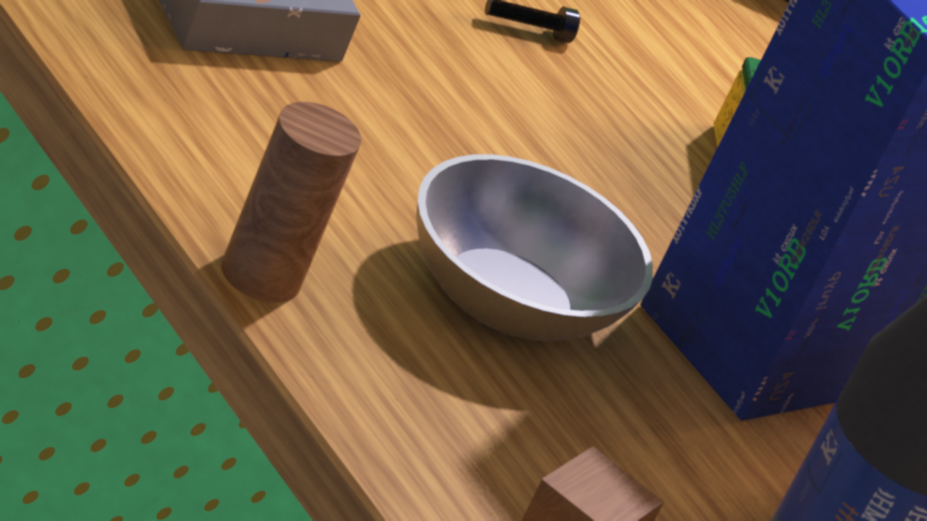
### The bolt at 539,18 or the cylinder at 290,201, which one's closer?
cylinder

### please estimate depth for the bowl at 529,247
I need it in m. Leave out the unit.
1.27

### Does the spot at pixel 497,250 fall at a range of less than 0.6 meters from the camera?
No.

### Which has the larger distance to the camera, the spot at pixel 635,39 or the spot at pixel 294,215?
spot at pixel 635,39

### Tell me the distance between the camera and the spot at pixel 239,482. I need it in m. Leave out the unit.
2.23

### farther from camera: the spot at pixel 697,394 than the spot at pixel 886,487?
Yes.

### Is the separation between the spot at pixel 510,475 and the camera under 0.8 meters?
No.

